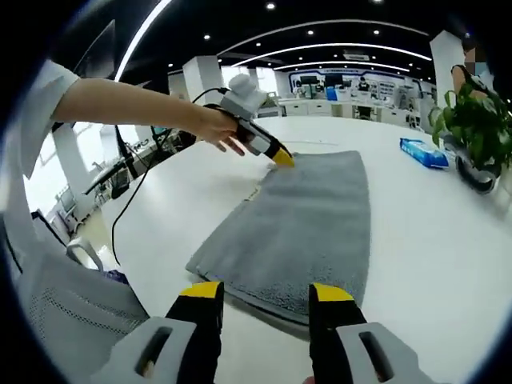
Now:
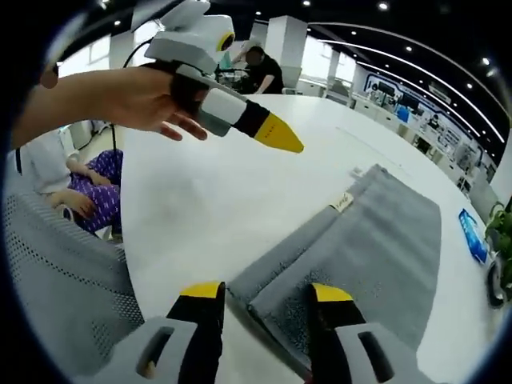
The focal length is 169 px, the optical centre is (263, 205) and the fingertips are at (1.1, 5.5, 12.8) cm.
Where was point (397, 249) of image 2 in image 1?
[310, 200]
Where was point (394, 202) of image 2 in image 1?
[301, 170]
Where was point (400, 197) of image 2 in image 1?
[309, 164]
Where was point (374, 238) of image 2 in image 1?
[281, 203]
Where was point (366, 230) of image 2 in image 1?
[272, 201]
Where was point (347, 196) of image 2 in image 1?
[257, 187]
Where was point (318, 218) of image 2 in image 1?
[234, 210]
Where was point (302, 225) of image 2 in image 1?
[224, 218]
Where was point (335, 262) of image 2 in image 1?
[250, 228]
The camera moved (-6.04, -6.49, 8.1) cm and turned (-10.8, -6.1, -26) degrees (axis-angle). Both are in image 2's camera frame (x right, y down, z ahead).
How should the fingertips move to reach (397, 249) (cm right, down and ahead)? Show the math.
Match in image 1: (310, 200)
Lens distortion: too large to triangulate
Depth ≈ 14.7 cm
Right of the camera ≈ 15.6 cm
Down from the camera ≈ 5.1 cm
From the fingertips = (right, down, depth) - fingertips = (15.6, 5.1, 14.7) - (1.1, 5.5, 12.8) = (14.5, -0.4, 1.9) cm
Is that point where the fingertips would close? no
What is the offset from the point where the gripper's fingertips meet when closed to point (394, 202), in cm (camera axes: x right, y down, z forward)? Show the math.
Match in image 1: (301, 170)
Lens distortion: too large to triangulate
Depth ≈ 20.4 cm
Right of the camera ≈ 20.3 cm
Down from the camera ≈ -0.5 cm
From the fingertips = (right, down, depth) - fingertips = (20.3, -0.5, 20.4) - (1.1, 5.5, 12.8) = (19.2, -6.0, 7.6) cm
Is that point where the fingertips would close? no
